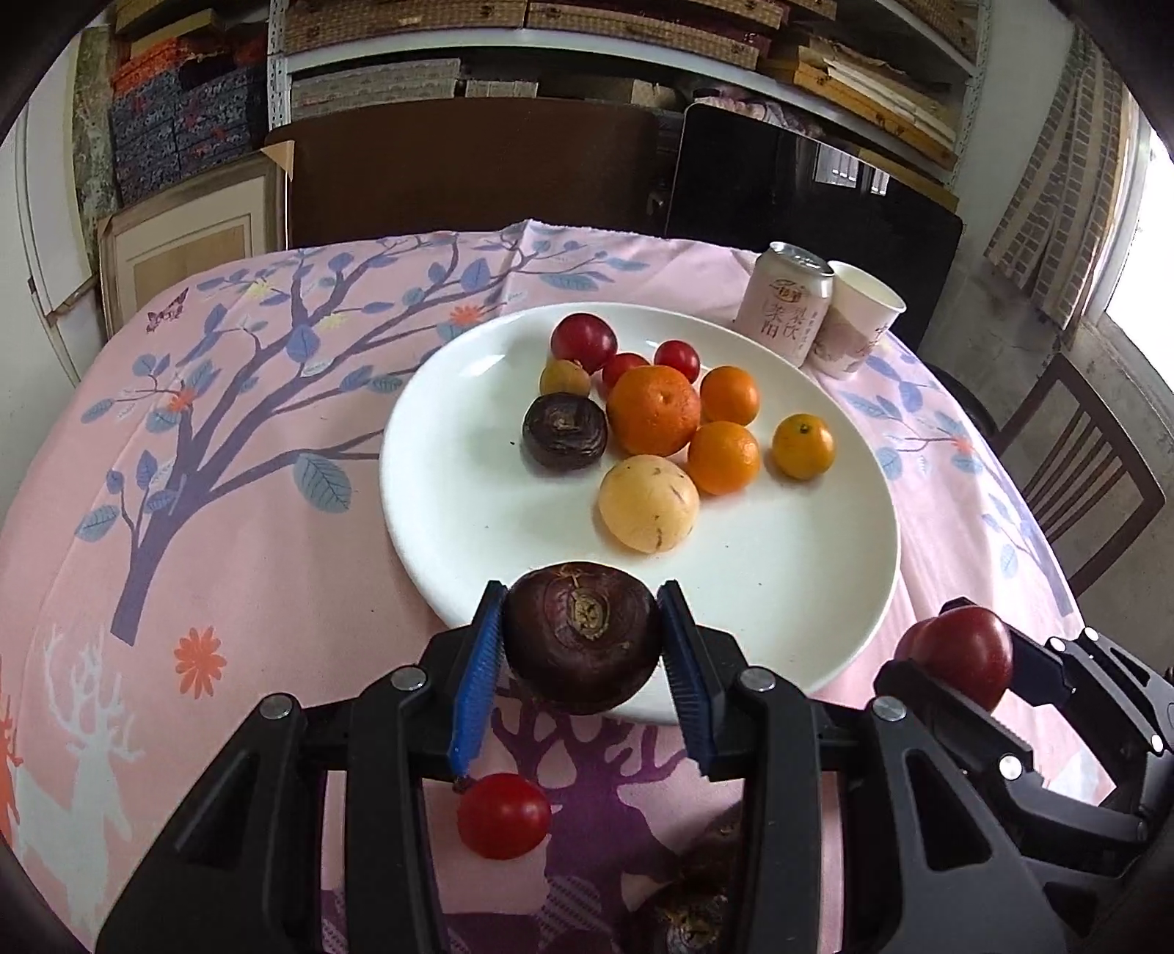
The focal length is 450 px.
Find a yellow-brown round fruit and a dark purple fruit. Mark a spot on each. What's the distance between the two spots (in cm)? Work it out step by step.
Yellow-brown round fruit: pixel (650, 501), depth ≈ 17.9 cm
Dark purple fruit: pixel (580, 627), depth ≈ 10.4 cm
Gap across the image ≈ 3.9 cm
Depth gap = 17.9 − 10.4 = 7.5 cm
Distance = √(gap across the image² + depth gap²) = √(3.9² + 7.5²) = 8.5 cm
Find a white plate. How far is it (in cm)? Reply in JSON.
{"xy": [780, 564], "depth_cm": 20.2}
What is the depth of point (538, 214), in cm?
88.8
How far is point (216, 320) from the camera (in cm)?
28.5
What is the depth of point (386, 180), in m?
0.758
